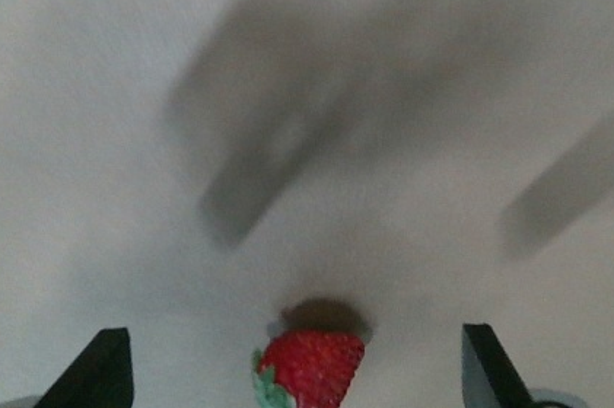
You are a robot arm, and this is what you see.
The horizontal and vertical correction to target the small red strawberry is 1 millimetre to the right and 25 millimetres down.
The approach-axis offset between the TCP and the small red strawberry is 22 millimetres.
